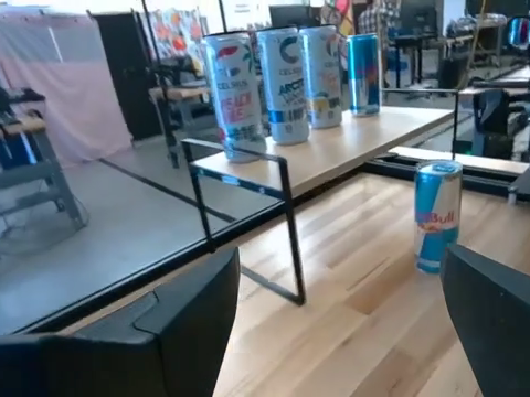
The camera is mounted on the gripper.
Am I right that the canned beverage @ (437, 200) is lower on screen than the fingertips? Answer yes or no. No
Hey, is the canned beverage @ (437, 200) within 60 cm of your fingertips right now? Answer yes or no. Yes
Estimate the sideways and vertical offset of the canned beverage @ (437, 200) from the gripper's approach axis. Right: 13.8 cm, down: 8.2 cm
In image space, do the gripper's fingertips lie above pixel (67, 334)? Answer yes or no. Yes
